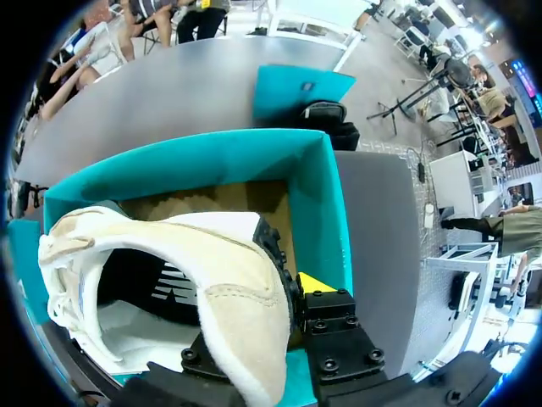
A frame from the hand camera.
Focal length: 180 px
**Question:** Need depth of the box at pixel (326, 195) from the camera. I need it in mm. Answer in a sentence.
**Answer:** The box at pixel (326, 195) has a depth from the camera of 150 millimetres.

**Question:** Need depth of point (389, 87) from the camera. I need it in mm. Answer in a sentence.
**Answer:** Point (389, 87) has a depth from the camera of 1481 millimetres.

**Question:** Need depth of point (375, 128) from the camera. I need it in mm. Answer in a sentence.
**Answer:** Point (375, 128) has a depth from the camera of 1326 millimetres.

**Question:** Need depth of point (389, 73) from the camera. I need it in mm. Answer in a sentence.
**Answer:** Point (389, 73) has a depth from the camera of 1539 millimetres.

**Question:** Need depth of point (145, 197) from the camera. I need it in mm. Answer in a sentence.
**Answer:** Point (145, 197) has a depth from the camera of 214 millimetres.

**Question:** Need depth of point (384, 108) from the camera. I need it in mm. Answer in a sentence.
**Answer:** Point (384, 108) has a depth from the camera of 1394 millimetres.

